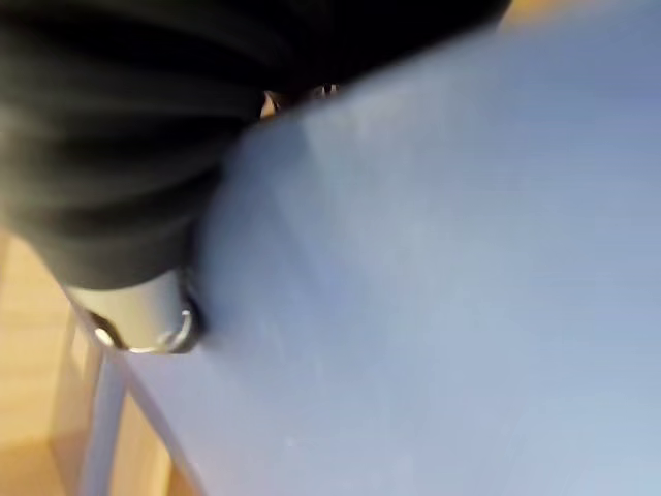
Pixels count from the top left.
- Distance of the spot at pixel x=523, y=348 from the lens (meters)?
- It's about 0.048 m away.
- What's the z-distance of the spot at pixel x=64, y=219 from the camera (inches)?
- Roughly 2.5 in from the viewpoint.
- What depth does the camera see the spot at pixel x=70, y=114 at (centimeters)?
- It's roughly 5.0 cm from the lens.
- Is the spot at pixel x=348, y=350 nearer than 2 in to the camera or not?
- No
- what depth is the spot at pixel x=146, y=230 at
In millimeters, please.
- Close to 67 mm.
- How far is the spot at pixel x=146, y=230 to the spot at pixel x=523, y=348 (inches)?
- 2.9 in or so.
